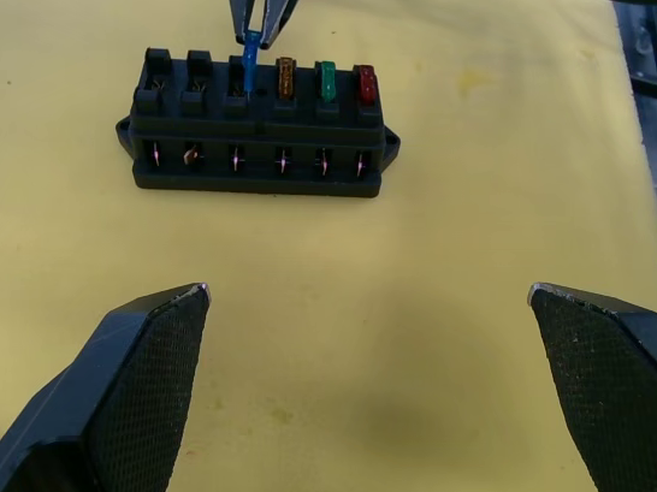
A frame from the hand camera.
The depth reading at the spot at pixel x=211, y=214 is 7 in.
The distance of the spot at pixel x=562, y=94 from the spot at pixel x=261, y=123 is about 7 in.
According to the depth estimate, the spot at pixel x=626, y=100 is 10 in from the camera.
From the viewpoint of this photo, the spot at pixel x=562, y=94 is 10 in away.
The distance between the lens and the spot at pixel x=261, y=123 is 7 in.
